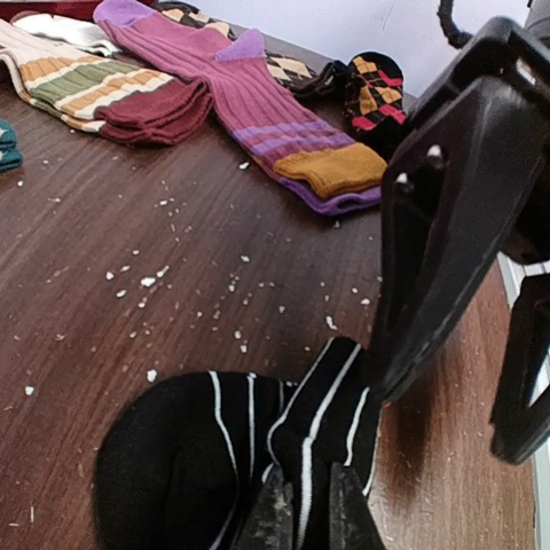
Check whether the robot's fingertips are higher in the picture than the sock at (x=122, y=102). No.
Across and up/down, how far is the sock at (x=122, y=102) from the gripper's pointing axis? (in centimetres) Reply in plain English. Aligning the claw with the sock at (x=122, y=102) in the gripper frame takes 11.7 cm left and 10.5 cm up.
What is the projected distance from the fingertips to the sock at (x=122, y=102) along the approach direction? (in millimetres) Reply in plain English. Along the tool axis, the sock at (x=122, y=102) sits beyond the tool tip by 164 mm.
